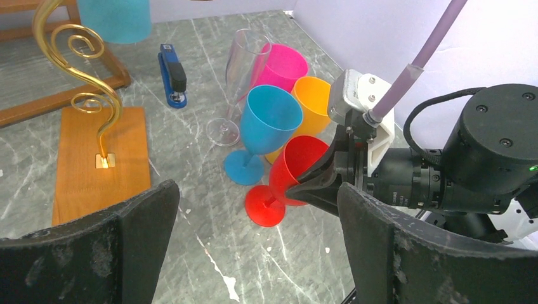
Which side of the gripper, left or right, faces toward the blue stapler in the camera image?
Answer:
left
If this photo were mirrored by mistake, on which side of the blue goblet would the blue stapler appear, right or left?
Answer:
right
Once the picture is rotated 180 degrees, which would have the smaller top-origin y pixel value, the blue goblet or the blue stapler?
Answer:
the blue goblet
